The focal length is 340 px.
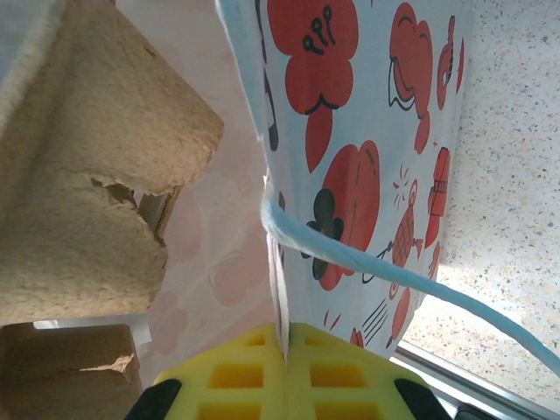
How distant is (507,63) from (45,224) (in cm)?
33.4

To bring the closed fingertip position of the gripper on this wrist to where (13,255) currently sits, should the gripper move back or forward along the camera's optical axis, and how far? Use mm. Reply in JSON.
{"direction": "back", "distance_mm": 33}

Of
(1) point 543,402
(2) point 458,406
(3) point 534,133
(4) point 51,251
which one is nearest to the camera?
(4) point 51,251

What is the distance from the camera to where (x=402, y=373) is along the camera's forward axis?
6.3 centimetres

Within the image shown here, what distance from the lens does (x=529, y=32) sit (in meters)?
0.265

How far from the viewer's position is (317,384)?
6.8 centimetres

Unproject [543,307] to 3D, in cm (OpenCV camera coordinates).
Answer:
(21.9, 7.9, 28.3)

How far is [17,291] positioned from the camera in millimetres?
62

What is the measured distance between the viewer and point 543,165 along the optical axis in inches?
10.68

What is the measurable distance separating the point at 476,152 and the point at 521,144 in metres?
0.033

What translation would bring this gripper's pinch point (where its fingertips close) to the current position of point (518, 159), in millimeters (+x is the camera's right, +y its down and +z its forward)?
(194, -79, 186)

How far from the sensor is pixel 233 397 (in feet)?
0.189

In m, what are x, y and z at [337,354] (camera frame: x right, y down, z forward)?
(0.012, 0.029, 0.071)

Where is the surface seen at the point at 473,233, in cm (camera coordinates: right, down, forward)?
(17.2, 1.8, 30.4)

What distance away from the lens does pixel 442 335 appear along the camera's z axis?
0.330 meters

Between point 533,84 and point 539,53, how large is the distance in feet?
0.074

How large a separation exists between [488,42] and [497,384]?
30.0 cm

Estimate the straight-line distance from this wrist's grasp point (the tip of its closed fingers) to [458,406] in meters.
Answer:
0.330

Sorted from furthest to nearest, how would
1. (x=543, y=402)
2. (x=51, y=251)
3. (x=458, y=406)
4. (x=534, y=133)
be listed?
(x=458, y=406), (x=543, y=402), (x=534, y=133), (x=51, y=251)

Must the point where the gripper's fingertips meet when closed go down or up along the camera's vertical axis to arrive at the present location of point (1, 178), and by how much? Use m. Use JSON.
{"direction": "up", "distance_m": 0.041}

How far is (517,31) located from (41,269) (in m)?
0.347

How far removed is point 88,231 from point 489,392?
1.224ft

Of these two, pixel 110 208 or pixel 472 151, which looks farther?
pixel 472 151

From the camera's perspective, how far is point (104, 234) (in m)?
0.075

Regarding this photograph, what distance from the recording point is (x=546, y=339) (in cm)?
28.4

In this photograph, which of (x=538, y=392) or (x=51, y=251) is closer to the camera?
(x=51, y=251)
